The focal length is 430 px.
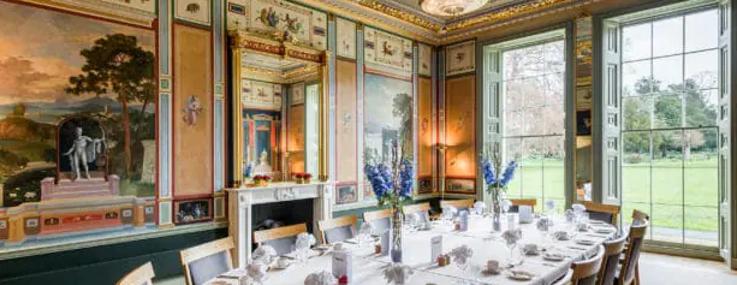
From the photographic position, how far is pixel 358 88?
256 inches

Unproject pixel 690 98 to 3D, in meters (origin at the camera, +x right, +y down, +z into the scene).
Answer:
(4.41, -0.61, 5.81)

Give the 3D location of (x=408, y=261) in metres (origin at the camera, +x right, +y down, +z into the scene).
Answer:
(0.28, 0.83, 2.96)

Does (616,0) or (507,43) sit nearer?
(616,0)

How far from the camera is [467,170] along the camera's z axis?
7510 mm

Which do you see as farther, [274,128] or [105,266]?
[274,128]

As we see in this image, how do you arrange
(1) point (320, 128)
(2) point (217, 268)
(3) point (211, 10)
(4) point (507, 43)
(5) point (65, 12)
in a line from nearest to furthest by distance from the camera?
1. (2) point (217, 268)
2. (5) point (65, 12)
3. (3) point (211, 10)
4. (1) point (320, 128)
5. (4) point (507, 43)

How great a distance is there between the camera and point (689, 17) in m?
5.78

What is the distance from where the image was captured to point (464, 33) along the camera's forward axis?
7491mm

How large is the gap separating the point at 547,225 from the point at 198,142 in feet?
12.1

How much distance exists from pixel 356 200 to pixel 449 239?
9.39ft

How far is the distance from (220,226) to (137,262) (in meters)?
0.91

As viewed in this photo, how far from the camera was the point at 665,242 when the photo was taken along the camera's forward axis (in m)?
5.92

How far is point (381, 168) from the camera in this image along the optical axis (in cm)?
279

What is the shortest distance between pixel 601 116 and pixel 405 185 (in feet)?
14.9

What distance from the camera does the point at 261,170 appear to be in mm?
5256

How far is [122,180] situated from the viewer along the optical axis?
4184 millimetres

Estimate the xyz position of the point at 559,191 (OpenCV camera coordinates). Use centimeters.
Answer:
(305, 79, 678)

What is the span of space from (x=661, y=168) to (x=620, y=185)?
562 millimetres

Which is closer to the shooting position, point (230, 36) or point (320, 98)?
point (230, 36)

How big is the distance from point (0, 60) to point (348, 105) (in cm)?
391

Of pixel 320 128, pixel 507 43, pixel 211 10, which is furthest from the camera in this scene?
pixel 507 43

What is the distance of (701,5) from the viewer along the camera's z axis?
5.61 meters
